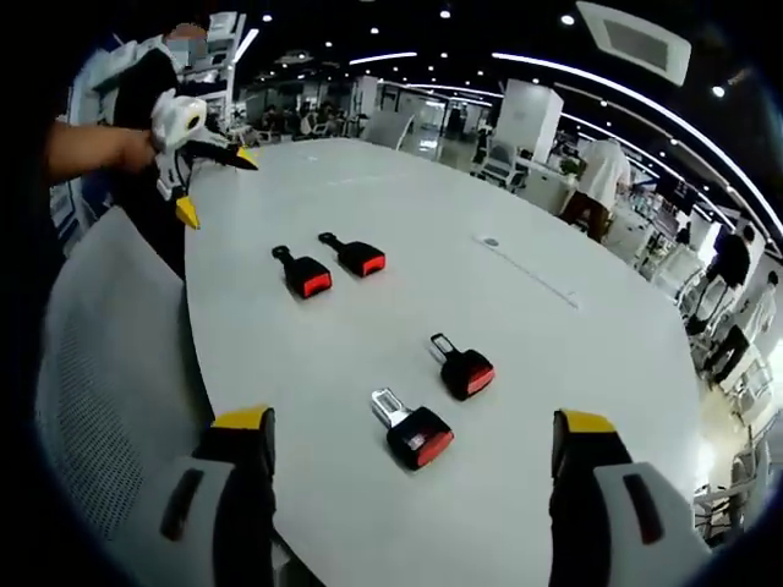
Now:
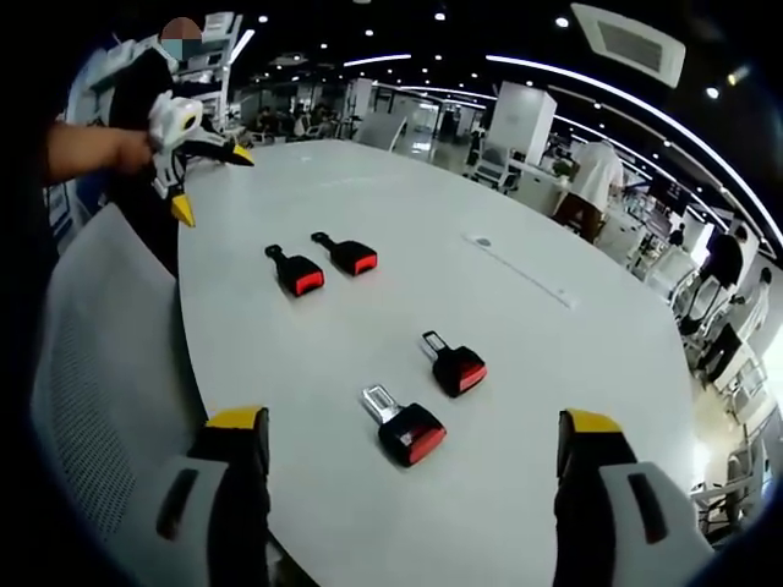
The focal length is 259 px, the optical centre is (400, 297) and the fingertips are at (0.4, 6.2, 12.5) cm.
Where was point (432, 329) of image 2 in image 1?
[440, 332]
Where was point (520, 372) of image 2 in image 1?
[528, 373]
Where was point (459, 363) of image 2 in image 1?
[467, 366]
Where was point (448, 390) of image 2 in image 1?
[456, 393]
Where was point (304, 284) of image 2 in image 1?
[311, 286]
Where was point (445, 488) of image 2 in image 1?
[452, 491]
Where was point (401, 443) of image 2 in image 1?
[409, 447]
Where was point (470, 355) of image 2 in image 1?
[478, 358]
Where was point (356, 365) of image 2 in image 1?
[364, 367]
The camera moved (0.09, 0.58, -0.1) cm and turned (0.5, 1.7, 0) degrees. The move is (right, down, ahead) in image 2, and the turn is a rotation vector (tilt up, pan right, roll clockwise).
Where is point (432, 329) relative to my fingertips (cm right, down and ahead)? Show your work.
Match in image 1: (440, 332)
Lens distortion: small
Without the rotation = (440, 332) rotated by (-0.5, -1.7, 0) degrees = (432, 334)
Shift in y = 334 - 329 = 5 px, too small to triangulate
Depth by eye: about 34.2 cm
Right of the camera = (x - centre x) * depth / focal length = (432 - 400) * 34.2 / 259 = 4.2 cm
Down from the camera = (y - centre y) * depth / focal length = (329 - 297) * 34.2 / 259 = 4.2 cm
From the fingertips = (right, down, depth) - fingertips = (4.2, 4.2, 34.2) - (0.4, 6.2, 12.5) = (3.8, -2.0, 21.7) cm
If I closed now, would that point be between the fingertips? no
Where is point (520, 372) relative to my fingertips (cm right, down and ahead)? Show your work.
Match in image 1: (528, 373)
Lens distortion: too large to triangulate
Depth by eye: about 30.7 cm
Right of the camera: about 15.9 cm
Down from the camera: about 9.9 cm
From the fingertips = (right, down, depth) - fingertips = (15.9, 9.9, 30.7) - (0.4, 6.2, 12.5) = (15.5, 3.7, 18.2) cm
If I closed now, would that point be between the fingertips? no
